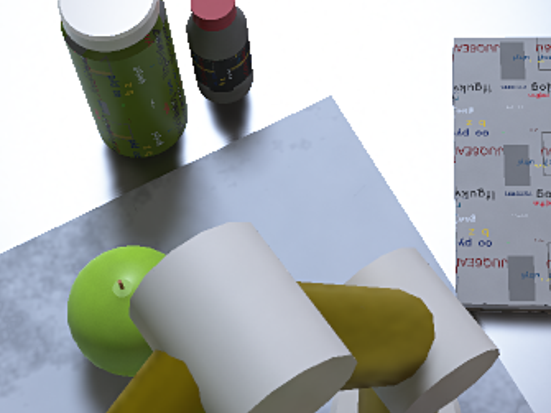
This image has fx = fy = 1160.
how far the bottle at x=219, y=45 from the jar at x=124, y=56

About 3.6in

Depth of the bottle at x=219, y=45 from the viewer?

About 31.1in

How far away from the viewer does the jar at x=124, y=56 sit?

About 28.3in

